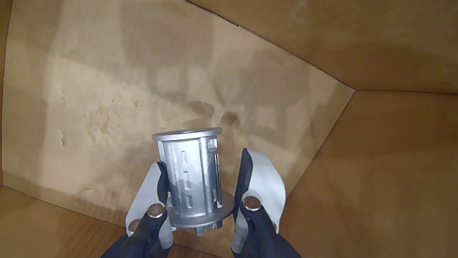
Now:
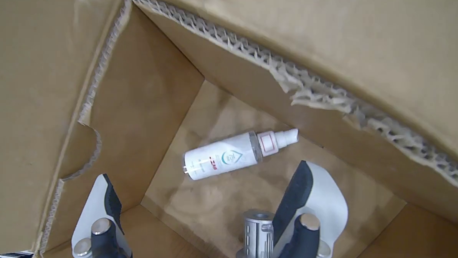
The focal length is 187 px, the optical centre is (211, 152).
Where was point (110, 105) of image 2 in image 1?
out of view
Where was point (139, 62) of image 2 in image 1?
out of view
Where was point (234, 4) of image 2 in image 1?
out of view
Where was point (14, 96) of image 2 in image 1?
out of view
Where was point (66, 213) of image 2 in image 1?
out of view
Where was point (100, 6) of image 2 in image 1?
out of view
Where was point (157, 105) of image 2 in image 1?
out of view
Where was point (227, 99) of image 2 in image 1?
out of view
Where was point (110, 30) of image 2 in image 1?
out of view
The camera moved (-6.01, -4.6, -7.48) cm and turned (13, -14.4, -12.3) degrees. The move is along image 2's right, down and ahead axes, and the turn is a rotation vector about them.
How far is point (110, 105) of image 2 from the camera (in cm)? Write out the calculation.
Same point in image 1: out of view, so can't triangulate
Estimated depth ~ 13.7 cm
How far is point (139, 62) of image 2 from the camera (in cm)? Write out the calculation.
Same point in image 1: out of view, so can't triangulate
Estimated depth ~ 13.5 cm
